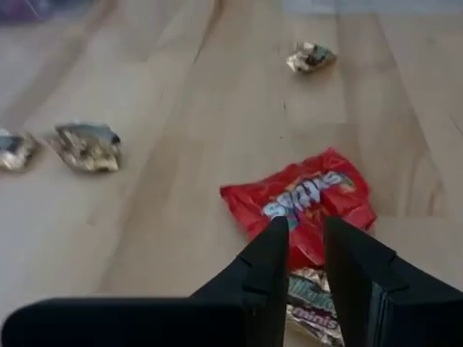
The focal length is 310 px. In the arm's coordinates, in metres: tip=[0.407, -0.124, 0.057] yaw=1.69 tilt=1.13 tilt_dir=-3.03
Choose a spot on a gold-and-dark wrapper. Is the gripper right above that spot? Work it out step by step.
Gold-and-dark wrapper: at (309, 299)
Where the gripper would land: (294, 280)
Gap right in the picture ≈ 0.006 m
Gap up in the picture ≈ -0.007 m
Picture right, in the arm's axes = (cos(yaw), sin(yaw)) = (cos(1.69), sin(1.69)) = (-0.119, 0.993)
Picture up, in the arm's axes = (-sin(yaw), cos(yaw)) = (-0.993, -0.119)
Move = gap right * picture right + gap up * picture up = 0.006 * (-0.119, 0.993) + (-0.007) * (-0.993, -0.119) = (0.006, 0.007) m
Target = tip + move = (0.407, -0.124) + (0.006, 0.007) = (0.413, -0.117) m
Distance to move = sqrt(0.006^2 + 0.007^2) = 0.009 m
Lined up (within 0.02 m)? 0.009 < 0.02, so yes
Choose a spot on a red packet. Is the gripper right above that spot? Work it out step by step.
Red packet: at (302, 200)
Where the gripper would land: (294, 280)
Gap right in the picture ≈ 0.005 m
Gap up in the picture ≈ 0.040 m
Picture right, in the arm's axes = (cos(yaw), sin(yaw)) = (cos(1.69), sin(1.69)) = (-0.119, 0.993)
Picture up, in the arm's axes = (-sin(yaw), cos(yaw)) = (-0.993, -0.119)
Move = gap right * picture right + gap up * picture up = 0.005 * (-0.119, 0.993) + 0.040 * (-0.993, -0.119) = (-0.040, 0.000) m
Target = tip + move = (0.407, -0.124) + (-0.040, 0.000) = (0.367, -0.124) m
Distance to move = sqrt((-0.040)^2 + 0.000^2) = 0.040 m
Lined up (within 0.02 m)? 0.040 >= 0.02, so no
